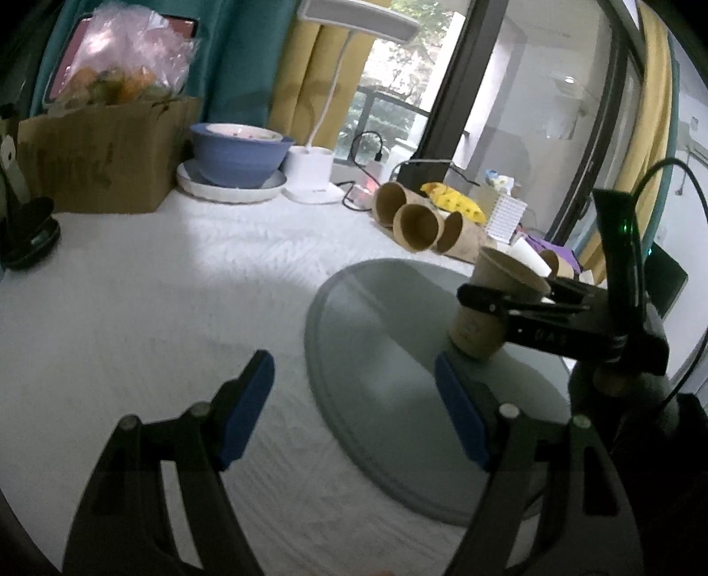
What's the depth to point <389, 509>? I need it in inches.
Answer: about 4.2 inches
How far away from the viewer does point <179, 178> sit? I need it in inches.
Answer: about 11.6 inches
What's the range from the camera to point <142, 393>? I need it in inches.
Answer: about 4.3 inches
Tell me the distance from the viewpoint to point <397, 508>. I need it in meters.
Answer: about 0.107 meters
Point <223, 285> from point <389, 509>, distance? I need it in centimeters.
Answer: about 19.8 centimeters
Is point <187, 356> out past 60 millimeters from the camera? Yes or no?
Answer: yes
